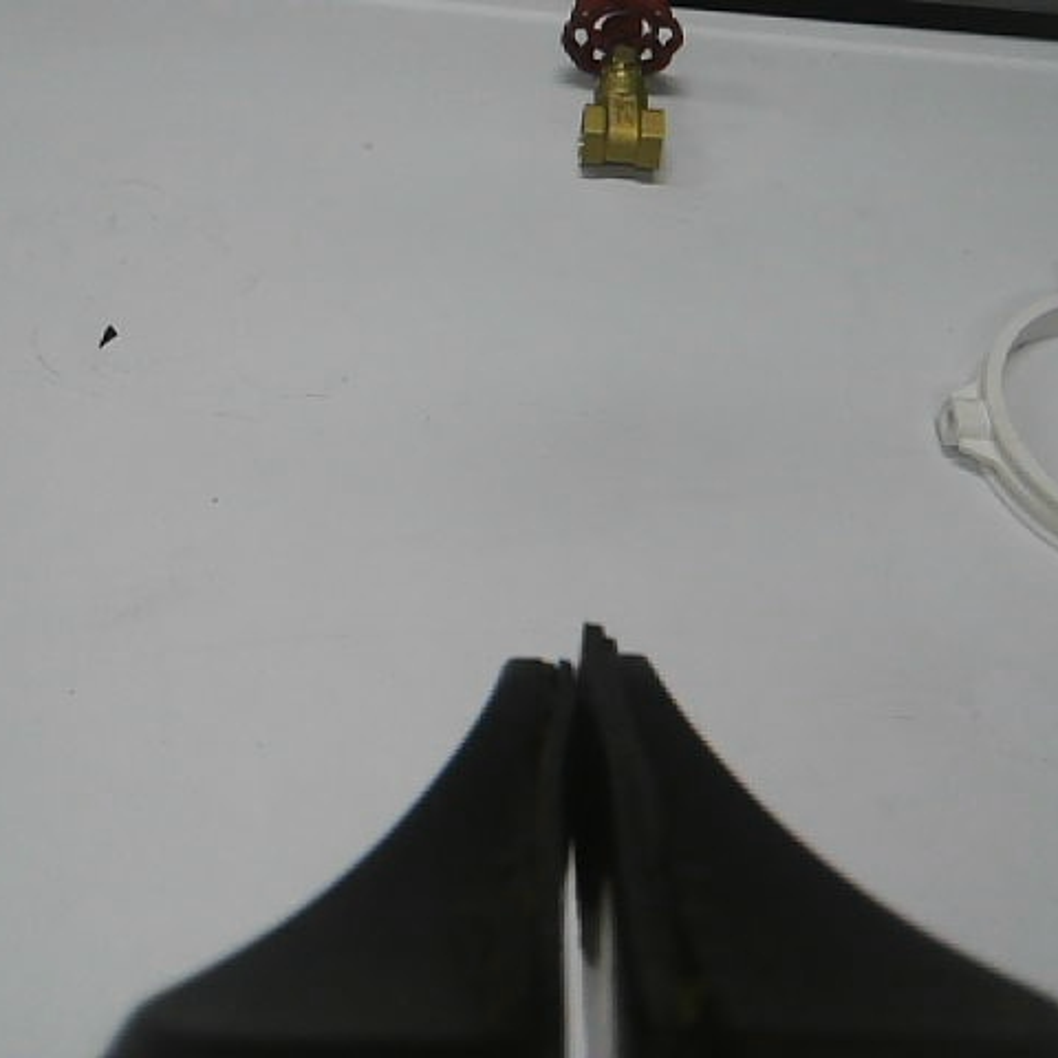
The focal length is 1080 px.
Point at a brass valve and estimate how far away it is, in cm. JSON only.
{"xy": [622, 131], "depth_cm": 44.9}
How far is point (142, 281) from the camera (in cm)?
40.6
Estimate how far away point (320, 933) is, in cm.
6.7
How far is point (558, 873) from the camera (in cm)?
7.9
